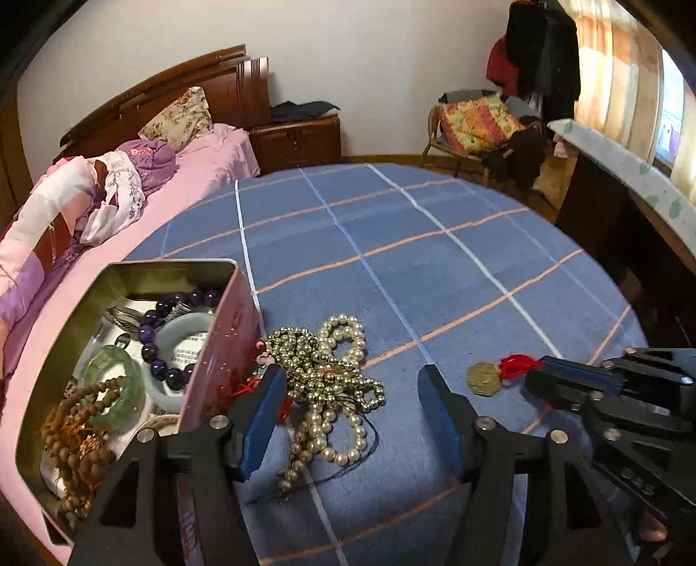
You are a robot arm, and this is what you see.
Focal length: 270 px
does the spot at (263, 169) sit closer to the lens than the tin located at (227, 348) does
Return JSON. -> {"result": false}
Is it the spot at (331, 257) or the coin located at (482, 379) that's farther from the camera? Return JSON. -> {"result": "spot at (331, 257)"}
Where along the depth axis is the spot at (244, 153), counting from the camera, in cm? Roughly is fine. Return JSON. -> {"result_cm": 116}
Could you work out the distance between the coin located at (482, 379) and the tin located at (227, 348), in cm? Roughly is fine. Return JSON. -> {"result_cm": 15}
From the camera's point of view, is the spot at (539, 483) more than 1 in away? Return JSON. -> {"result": true}
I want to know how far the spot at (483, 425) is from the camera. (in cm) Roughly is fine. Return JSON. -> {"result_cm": 7}
